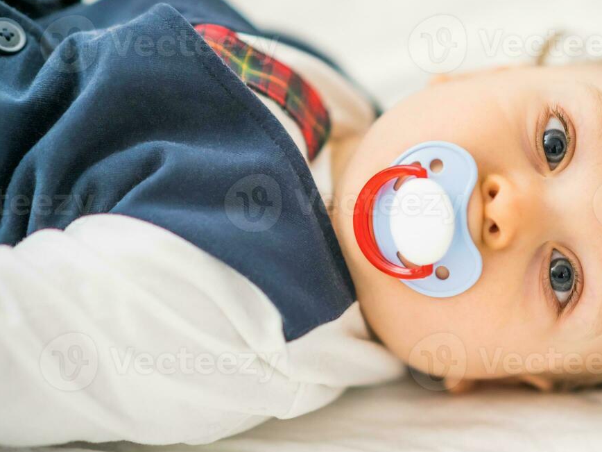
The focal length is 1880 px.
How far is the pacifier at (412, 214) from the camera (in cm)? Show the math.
Edge pixels: (431, 142), (431, 297)
Actual size: about 4.8 cm
Size in the image = 297 - 142 = 155 px
Distance from the camera = focal length * actual size / size in the image = 1880 * 4.8 / 155 = 58.2 cm
